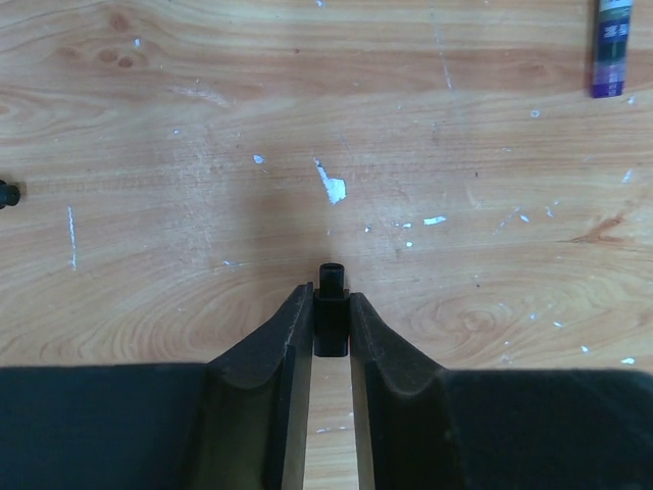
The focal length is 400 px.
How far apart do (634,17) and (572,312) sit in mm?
117

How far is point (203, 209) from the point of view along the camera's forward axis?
142 millimetres

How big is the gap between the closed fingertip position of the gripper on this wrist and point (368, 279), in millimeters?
19

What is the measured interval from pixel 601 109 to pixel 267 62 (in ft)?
0.41

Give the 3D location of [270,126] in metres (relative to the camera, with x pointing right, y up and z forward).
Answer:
(-0.021, 0.042, 0.137)

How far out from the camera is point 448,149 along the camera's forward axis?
5.81 inches

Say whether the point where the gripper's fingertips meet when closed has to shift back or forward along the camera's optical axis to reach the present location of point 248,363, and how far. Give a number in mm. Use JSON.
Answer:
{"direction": "back", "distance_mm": 69}

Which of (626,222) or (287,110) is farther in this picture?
(626,222)

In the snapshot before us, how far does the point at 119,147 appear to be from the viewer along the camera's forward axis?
0.13m

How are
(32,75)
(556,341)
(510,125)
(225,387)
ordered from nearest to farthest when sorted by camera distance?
(225,387) → (32,75) → (510,125) → (556,341)

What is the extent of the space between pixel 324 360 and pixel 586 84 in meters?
0.15

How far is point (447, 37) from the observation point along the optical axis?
136 mm

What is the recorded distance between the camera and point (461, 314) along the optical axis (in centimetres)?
16.9

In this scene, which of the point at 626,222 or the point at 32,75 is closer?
the point at 32,75

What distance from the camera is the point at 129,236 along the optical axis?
0.14 m

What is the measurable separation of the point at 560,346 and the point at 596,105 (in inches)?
4.09

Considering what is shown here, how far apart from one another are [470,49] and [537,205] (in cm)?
6.6

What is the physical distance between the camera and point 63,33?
0.398ft

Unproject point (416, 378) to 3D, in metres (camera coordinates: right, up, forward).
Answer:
(0.015, -0.023, 0.072)

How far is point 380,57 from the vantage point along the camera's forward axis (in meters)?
0.14

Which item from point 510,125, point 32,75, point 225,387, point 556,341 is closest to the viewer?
point 225,387

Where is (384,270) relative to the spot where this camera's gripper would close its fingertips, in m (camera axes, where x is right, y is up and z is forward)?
(0.021, 0.010, 0.009)

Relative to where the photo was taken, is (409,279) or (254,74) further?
(409,279)

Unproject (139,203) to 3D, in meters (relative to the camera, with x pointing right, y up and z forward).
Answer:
(-0.068, 0.016, 0.139)

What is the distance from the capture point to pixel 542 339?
7.01 inches

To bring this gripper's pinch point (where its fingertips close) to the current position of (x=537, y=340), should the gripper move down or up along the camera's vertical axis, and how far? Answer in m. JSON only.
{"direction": "down", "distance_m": 0.023}

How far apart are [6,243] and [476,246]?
173 mm
